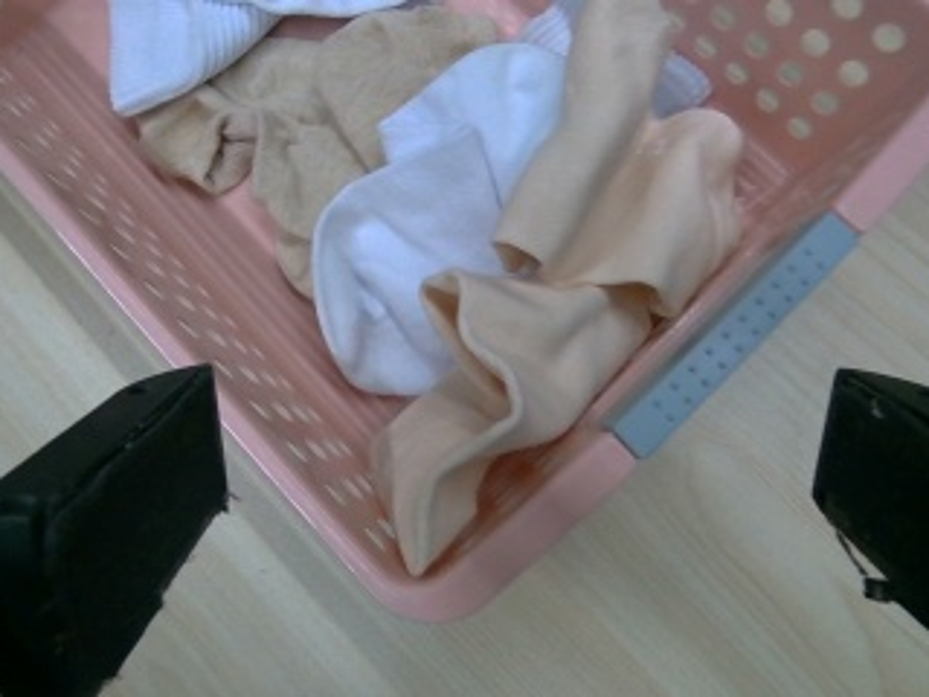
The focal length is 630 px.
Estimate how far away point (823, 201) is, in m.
0.17
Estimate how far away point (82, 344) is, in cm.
24.1
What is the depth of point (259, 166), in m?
0.23
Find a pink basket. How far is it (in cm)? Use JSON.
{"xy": [852, 79], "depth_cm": 19.5}
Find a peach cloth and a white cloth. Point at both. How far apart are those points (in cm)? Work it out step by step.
Peach cloth: at (616, 233), depth ~ 19.1 cm
White cloth: at (407, 222), depth ~ 21.6 cm
Offset in the image plane ~ 6.6 cm
Depth offset = 21.6 - 19.1 = 2.5 cm
Total distance = sqrt(offset in the image plane**2 + depth offset**2) = sqrt(6.6**2 + 2.5**2) = 7.1 cm
